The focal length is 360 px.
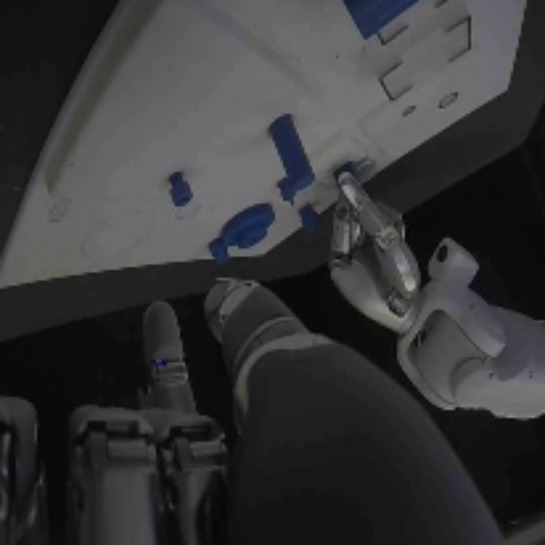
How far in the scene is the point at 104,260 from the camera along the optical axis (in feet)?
0.973

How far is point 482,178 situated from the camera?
1.224 m

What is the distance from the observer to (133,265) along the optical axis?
1.132ft

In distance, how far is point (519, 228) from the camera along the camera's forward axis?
122.9 centimetres

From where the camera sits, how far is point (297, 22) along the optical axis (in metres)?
0.179

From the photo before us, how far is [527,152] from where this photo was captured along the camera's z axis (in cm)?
117.2

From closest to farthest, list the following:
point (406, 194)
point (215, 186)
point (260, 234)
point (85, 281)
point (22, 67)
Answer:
point (22, 67) < point (215, 186) < point (85, 281) < point (260, 234) < point (406, 194)

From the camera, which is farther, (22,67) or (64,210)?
(64,210)

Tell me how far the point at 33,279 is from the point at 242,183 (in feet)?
0.598

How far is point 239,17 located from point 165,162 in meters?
0.082

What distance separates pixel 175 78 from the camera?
0.155 metres

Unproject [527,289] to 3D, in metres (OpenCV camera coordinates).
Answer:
(0.994, 0.004, 1.203)

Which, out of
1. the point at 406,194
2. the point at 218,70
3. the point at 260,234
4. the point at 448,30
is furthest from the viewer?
the point at 406,194

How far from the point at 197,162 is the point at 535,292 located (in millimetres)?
1458

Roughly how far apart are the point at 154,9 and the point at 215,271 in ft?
1.315

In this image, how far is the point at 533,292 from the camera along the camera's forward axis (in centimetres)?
119.9

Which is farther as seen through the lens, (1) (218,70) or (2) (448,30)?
(2) (448,30)

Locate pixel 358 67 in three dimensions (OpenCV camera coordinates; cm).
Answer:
(6.0, -11.6, 23.7)

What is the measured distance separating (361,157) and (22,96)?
0.313 meters

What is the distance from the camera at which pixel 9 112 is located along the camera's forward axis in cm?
13.7

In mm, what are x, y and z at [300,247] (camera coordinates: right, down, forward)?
(50, -36, 643)

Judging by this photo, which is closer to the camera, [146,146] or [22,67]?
[22,67]

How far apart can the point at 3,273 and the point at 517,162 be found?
5.037 feet
